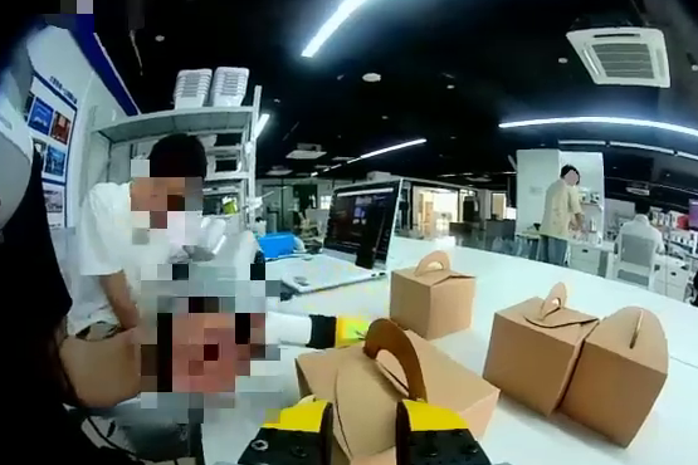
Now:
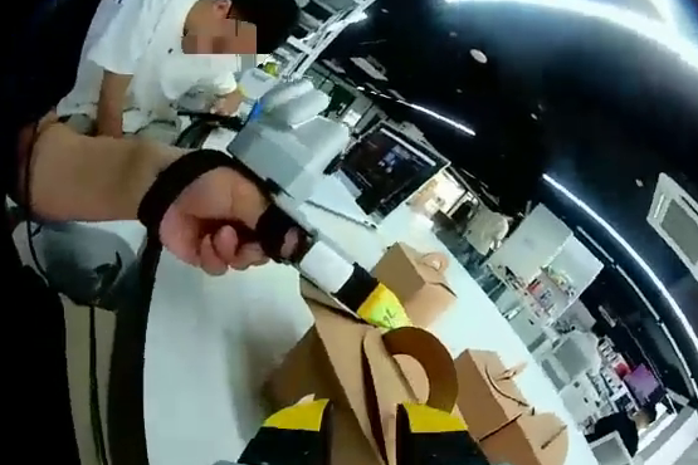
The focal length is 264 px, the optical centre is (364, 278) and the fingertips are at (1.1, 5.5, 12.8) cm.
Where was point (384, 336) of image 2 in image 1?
[364, 348]
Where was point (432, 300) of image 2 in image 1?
[453, 296]
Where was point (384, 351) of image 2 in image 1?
[369, 360]
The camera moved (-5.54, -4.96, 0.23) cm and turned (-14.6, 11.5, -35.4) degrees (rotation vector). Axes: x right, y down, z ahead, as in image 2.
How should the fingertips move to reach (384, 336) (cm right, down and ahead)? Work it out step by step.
Match in image 1: (364, 348)
Lens distortion: small
Without the rotation = (364, 348) rotated by (14.6, -11.5, 35.4) degrees = (293, 255)
Parallax in x = 293 - 384 = -91 px
Pixels from centre = 293 - 364 = -71 px
Depth = (focal length × move right - pixels from centre × move ahead) / parallax = (264 × (-5.54) - (-71) × 0.23) / (-91) = (-1462.56 - (-16.33)) / (-91) = -1446.23 / (-91) = 15.9 cm
Right of the camera = (x - centre x) × depth / focal length = (384 - 364) × 15.9 / 264 = 1.2 cm
Down from the camera = (y - centre y) × depth / focal length = (336 - 278) × 15.9 / 264 = 3.5 cm
Offset = (right, down, depth) - fingertips = (1.2, 3.5, 15.9) - (1.1, 5.5, 12.8) = (0.1, -2.0, 3.1) cm
Is that point where the fingertips would close? no
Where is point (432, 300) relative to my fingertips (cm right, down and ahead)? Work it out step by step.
Match in image 1: (453, 296)
Lens distortion: small
Without the rotation = (453, 296) rotated by (14.6, -11.5, 35.4) degrees = (394, 264)
Parallax in x = 394 - 432 = -38 px
Pixels from centre = 394 - 364 = 30 px
Depth = (focal length × move right - pixels from centre × move ahead) / parallax = (264 × (-5.54) - 30 × 0.23) / (-38) = (-1462.56 - 6.9) / (-38) = -1469.46 / (-38) = 38.7 cm
Right of the camera ≈ 10.2 cm
Down from the camera ≈ 3.3 cm
Offset = (right, down, depth) - fingertips = (10.2, 3.3, 38.7) - (1.1, 5.5, 12.8) = (9.1, -2.2, 25.9) cm
Is that point where the fingertips would close? no
